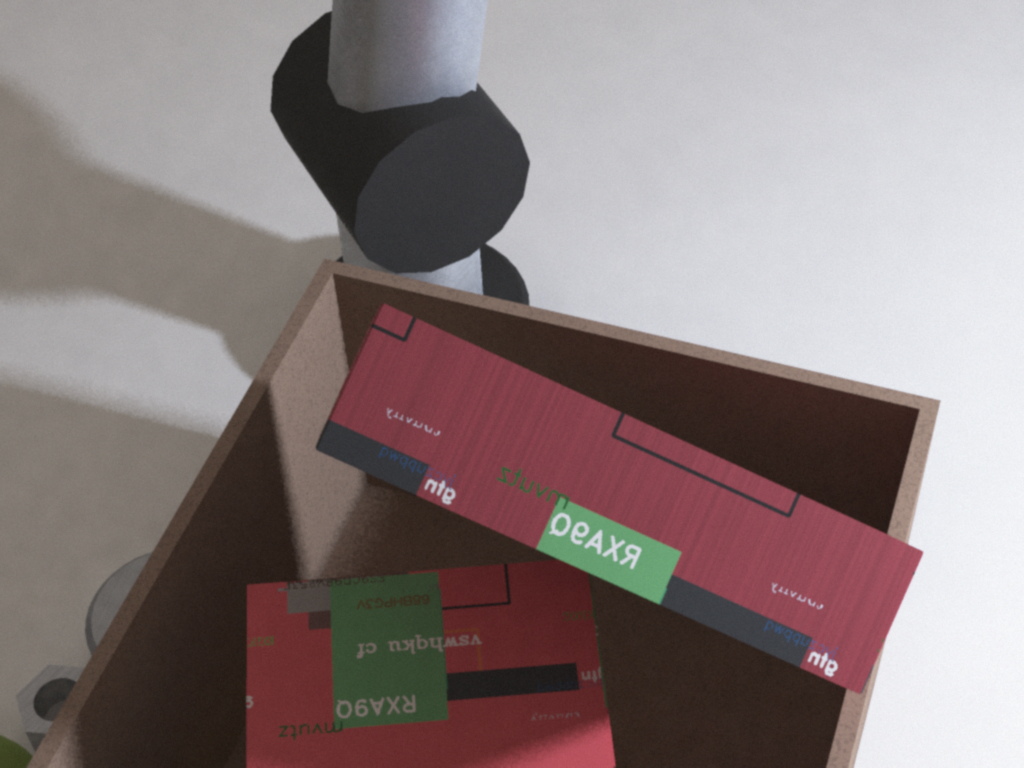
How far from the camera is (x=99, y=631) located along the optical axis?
879 mm

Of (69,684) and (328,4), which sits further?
(328,4)

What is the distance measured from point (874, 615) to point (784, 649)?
1.35 inches

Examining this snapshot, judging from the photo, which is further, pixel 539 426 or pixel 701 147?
pixel 701 147

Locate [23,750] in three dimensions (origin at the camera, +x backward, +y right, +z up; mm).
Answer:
(-816, -227, -170)

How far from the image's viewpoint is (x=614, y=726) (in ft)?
2.851

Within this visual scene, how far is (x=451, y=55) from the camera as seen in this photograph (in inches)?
33.50

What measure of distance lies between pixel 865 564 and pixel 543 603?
0.160 metres

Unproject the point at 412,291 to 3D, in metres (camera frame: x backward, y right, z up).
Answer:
(-0.838, -0.048, 0.044)

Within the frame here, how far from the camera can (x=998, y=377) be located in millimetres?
1011

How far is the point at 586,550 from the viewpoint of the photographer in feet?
1.992

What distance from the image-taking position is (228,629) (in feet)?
2.709

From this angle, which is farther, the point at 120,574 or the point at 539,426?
the point at 120,574

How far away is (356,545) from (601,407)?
36.7 centimetres

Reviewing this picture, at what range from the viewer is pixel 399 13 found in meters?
0.826

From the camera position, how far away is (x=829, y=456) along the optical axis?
0.824 meters

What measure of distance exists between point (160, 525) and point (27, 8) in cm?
49.6
